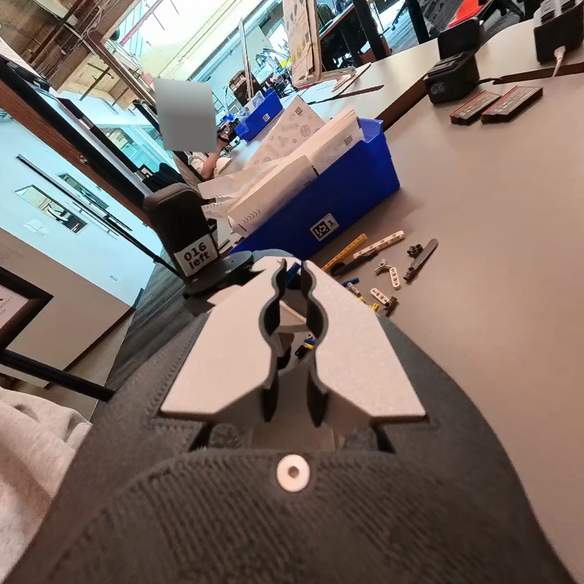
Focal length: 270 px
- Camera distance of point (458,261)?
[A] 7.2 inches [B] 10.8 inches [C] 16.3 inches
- B
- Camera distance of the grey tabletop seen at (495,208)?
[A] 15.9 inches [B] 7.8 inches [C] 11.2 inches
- C
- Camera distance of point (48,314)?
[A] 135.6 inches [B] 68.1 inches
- A
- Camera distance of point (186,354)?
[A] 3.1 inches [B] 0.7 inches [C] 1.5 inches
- A
